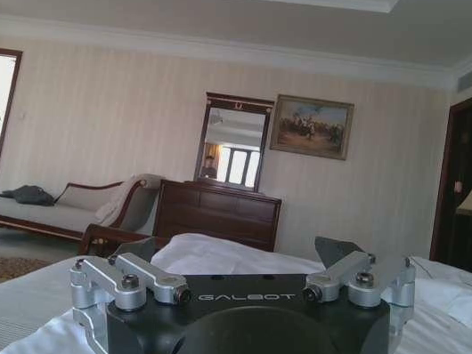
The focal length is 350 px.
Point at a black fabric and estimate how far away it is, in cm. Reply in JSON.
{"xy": [32, 195], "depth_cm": 346.9}
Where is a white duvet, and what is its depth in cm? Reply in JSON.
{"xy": [451, 334], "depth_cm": 93.5}
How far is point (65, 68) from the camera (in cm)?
404.3
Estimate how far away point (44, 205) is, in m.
3.518
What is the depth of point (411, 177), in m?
3.502
